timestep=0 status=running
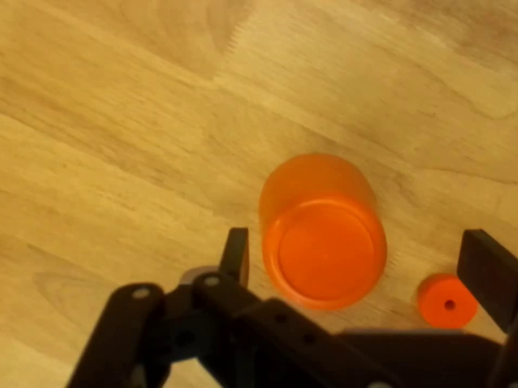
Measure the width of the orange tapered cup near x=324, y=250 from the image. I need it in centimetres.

5.4cm

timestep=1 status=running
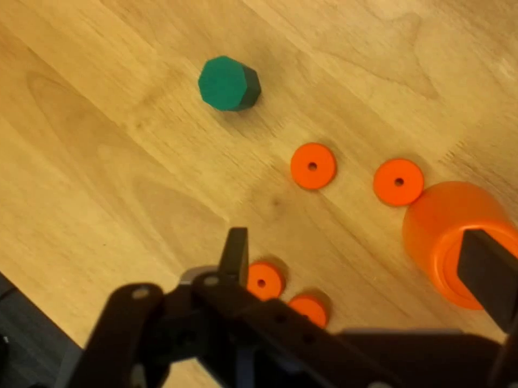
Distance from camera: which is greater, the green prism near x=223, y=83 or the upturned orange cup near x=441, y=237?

The green prism

